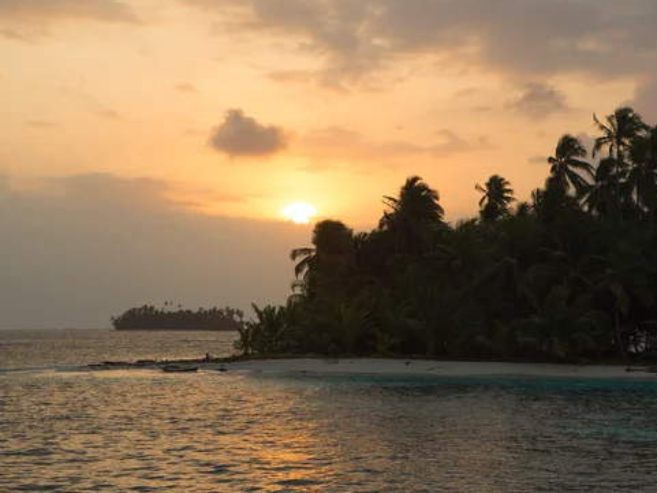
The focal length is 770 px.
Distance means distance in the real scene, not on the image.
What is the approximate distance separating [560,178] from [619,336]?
60.0 ft

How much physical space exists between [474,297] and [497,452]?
132 feet

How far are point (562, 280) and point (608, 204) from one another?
12.9 meters

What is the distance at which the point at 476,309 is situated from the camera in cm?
6315

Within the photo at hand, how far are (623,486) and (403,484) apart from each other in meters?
5.48

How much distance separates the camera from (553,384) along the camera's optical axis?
5122 centimetres

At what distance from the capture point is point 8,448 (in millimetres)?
25816

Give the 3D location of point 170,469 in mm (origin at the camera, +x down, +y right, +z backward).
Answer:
(6305, -4486, -21591)

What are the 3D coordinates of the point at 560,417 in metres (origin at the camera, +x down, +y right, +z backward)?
(7.55, 10.27, -33.89)

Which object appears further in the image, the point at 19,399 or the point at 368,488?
the point at 19,399

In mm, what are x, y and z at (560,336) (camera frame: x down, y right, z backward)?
(6655, 17128, -56576)

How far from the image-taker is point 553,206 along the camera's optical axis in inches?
2394

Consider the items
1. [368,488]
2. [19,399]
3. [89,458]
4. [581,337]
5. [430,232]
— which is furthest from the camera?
[430,232]

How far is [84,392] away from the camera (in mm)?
47915

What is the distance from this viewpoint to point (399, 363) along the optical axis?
205ft

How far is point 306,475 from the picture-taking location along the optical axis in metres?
20.7

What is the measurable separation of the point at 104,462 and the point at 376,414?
15291mm

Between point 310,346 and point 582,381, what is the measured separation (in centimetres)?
2657

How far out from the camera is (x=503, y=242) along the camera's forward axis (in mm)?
62279

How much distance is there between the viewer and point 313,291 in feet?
260

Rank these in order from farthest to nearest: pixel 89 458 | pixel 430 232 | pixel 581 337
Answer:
1. pixel 430 232
2. pixel 581 337
3. pixel 89 458

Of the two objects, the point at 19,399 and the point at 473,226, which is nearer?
the point at 19,399
